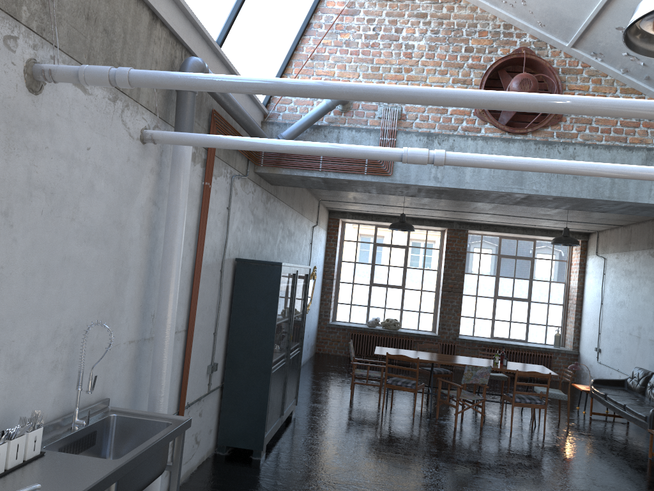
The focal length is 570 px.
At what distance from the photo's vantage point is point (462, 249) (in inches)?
596

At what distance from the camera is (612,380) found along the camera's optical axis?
10.7 meters

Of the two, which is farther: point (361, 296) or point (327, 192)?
point (361, 296)

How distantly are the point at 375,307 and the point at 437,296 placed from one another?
5.81 feet

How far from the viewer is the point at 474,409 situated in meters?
9.01

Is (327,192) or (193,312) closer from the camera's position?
(193,312)

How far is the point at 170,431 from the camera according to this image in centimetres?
347

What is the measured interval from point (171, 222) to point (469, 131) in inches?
168

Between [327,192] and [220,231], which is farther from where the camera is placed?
[327,192]

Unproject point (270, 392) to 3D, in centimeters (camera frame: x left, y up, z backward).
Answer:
(67, -176, -676)

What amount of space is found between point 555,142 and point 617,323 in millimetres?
7102

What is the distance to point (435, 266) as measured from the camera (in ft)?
52.3

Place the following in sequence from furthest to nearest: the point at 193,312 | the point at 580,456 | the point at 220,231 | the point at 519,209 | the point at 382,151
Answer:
the point at 519,209
the point at 580,456
the point at 220,231
the point at 193,312
the point at 382,151

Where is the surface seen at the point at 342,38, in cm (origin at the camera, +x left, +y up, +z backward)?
(-20, 269, -737)

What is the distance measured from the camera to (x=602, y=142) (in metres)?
6.92

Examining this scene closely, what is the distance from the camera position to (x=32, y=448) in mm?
2862

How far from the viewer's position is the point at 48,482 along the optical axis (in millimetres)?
2609

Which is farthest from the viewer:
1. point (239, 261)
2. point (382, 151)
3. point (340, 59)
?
point (340, 59)

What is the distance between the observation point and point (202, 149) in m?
5.37

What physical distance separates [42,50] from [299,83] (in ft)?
4.56

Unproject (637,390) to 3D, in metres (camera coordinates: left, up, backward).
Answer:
(-5.52, -2.57, -10.07)

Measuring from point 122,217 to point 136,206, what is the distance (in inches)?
8.5

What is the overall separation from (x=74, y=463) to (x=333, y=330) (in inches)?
499
